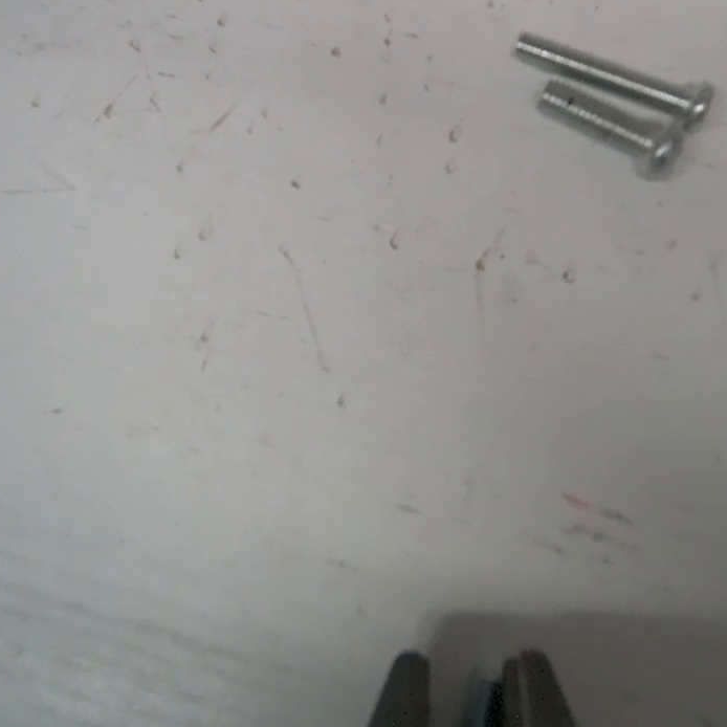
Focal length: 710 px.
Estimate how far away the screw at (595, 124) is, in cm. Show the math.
True size ≈ 2.3 cm
Edge pixels: (540, 106), (677, 153)
Apparent size = sqrt((677 - 540)^2 + (153 - 106)^2) = 145 px
Distance = focal length * true size / apparent size = 710 * 2.3 / 145 = 11.3 cm
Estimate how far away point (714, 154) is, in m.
0.12
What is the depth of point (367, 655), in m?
0.10
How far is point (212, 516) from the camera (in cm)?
10.3
